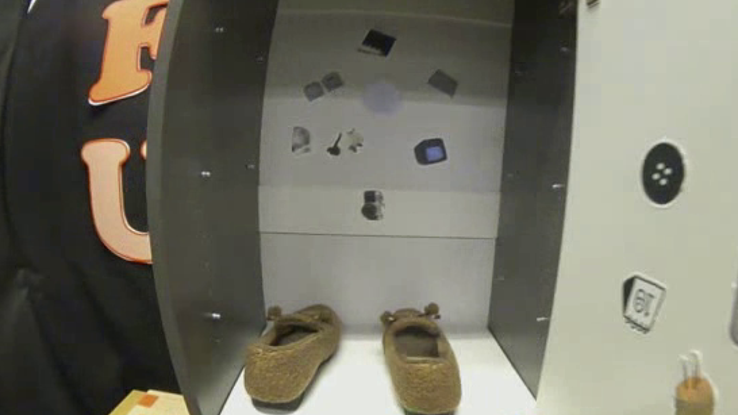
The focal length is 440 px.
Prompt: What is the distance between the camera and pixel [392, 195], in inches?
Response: 24.8 in.

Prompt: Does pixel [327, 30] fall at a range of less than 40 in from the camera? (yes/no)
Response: Yes.

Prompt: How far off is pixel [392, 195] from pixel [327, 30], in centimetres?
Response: 29.6 cm.

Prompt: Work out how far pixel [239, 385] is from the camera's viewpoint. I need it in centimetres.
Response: 45.9 cm.

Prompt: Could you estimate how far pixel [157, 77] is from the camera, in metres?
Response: 0.307 m.

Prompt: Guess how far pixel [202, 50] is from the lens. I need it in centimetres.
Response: 36.7 cm.

